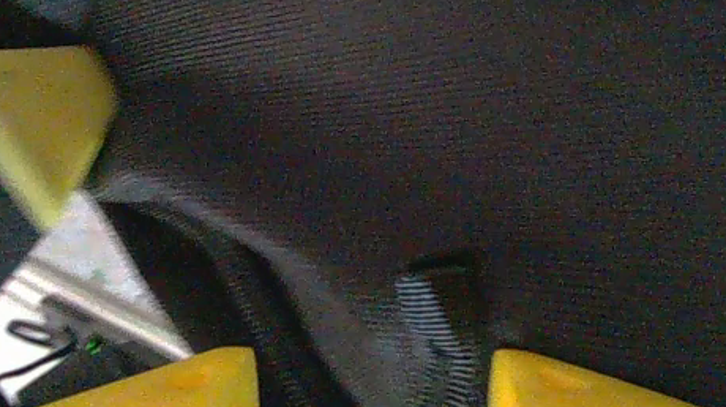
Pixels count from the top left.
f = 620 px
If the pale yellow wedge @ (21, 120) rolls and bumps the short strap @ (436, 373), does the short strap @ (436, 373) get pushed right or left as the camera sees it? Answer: Right.
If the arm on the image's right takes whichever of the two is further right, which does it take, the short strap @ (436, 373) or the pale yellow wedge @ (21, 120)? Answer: The short strap.
